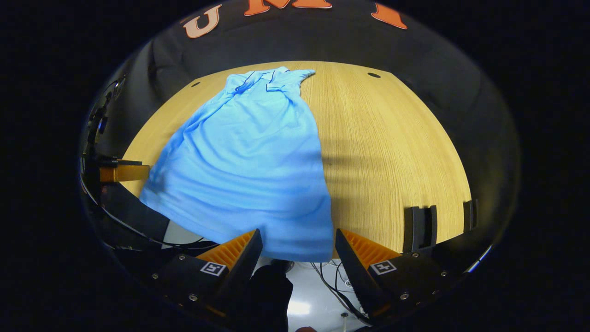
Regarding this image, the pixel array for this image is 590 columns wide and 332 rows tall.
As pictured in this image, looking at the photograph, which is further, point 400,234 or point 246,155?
point 246,155

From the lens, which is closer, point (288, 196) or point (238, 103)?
point (288, 196)

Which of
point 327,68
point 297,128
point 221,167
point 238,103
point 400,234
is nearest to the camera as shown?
point 400,234

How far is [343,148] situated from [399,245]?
0.172m

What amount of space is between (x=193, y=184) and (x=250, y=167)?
0.094m

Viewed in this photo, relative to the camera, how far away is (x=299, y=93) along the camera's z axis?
284mm

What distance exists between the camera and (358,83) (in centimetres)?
33.4

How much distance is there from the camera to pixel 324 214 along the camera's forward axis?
0.148 m

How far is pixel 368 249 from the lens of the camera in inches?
3.57

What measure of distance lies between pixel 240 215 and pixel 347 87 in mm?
402

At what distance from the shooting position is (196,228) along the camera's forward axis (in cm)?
14.4

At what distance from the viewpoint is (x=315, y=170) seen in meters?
0.175

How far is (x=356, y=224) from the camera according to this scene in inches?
5.80

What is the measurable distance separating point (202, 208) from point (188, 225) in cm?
3.8

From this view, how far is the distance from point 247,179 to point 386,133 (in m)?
0.242

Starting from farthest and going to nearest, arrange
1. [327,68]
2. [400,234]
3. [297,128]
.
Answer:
[327,68] > [297,128] > [400,234]

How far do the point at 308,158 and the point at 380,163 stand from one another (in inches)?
4.11

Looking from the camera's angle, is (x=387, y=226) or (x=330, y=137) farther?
(x=330, y=137)

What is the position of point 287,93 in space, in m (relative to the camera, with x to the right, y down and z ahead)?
(-0.017, -0.184, 0.275)

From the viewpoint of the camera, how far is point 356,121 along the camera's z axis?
0.773 ft

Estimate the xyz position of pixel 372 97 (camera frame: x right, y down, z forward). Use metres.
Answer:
(0.188, -0.201, 0.286)

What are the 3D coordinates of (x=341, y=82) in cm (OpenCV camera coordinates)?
(13.0, -28.5, 33.7)

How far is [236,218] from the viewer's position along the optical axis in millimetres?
152
